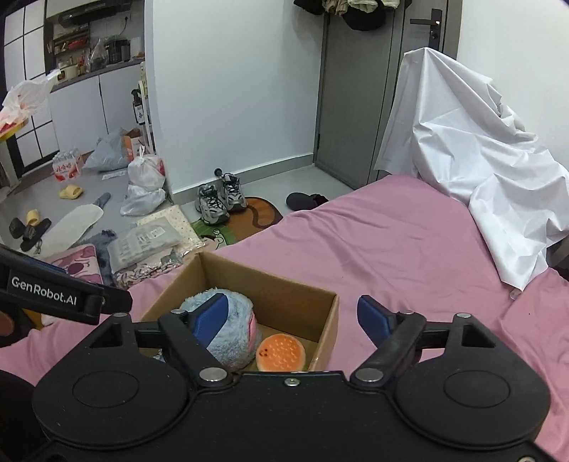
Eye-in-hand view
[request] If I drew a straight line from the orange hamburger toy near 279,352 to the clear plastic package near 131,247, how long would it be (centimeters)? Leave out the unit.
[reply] 91.6
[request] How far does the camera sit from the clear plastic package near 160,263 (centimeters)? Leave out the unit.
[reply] 89.8
